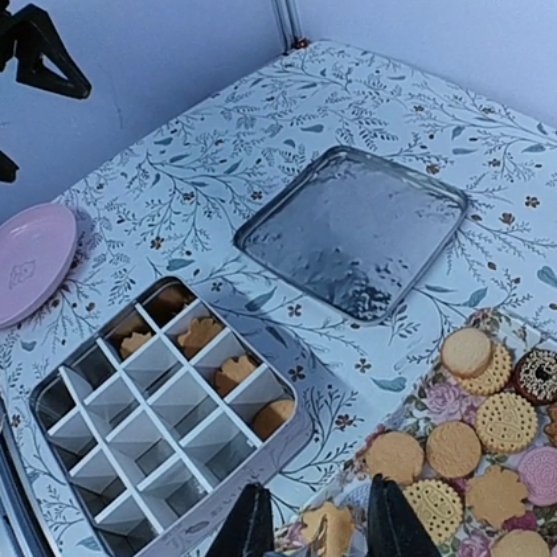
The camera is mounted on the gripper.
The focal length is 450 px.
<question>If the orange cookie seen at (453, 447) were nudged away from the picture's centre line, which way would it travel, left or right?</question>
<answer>Right.</answer>
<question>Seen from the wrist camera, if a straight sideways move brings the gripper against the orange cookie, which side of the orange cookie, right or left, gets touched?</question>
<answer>Left.</answer>
